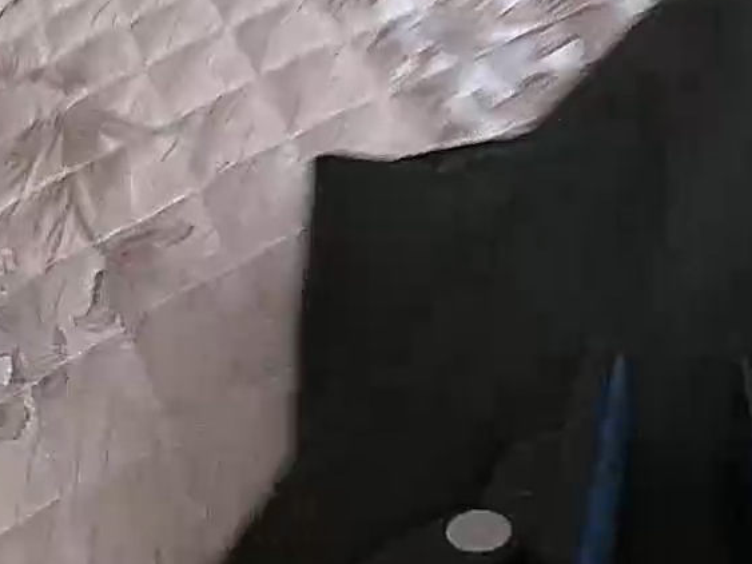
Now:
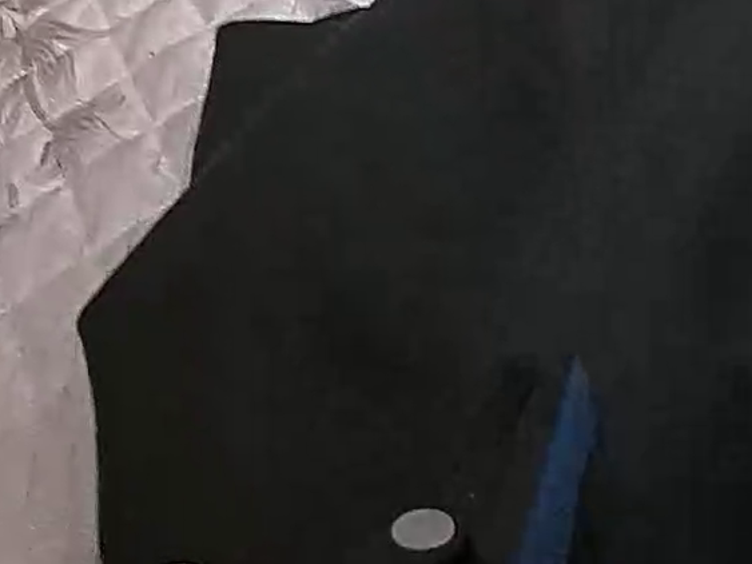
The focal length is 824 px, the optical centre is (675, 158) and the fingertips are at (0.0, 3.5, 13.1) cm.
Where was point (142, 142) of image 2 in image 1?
[218, 290]
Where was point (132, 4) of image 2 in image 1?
[197, 95]
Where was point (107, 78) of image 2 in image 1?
[170, 192]
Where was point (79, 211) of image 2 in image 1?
[145, 375]
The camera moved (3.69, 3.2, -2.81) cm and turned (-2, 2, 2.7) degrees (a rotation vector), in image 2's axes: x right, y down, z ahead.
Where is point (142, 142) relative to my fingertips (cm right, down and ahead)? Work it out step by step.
In image 1: (218, 290)
Lens distortion: too large to triangulate
Depth by eye ≈ 18.4 cm
Right of the camera ≈ -14.0 cm
Down from the camera ≈ -0.4 cm
Offset = (right, down, depth) - fingertips = (-14.0, -0.4, 18.4) - (0.0, 3.5, 13.1) = (-14.0, -3.9, 5.3) cm
If I closed now, would that point be between the fingertips? no
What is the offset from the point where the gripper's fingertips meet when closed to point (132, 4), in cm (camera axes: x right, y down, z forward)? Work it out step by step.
In image 1: (197, 95)
Lens distortion: too large to triangulate
Depth by eye ≈ 22.1 cm
Right of the camera ≈ -17.5 cm
Down from the camera ≈ -5.0 cm
Offset = (right, down, depth) - fingertips = (-17.5, -5.0, 22.1) - (0.0, 3.5, 13.1) = (-17.5, -8.5, 9.0) cm
If I closed now, would that point be between the fingertips? no
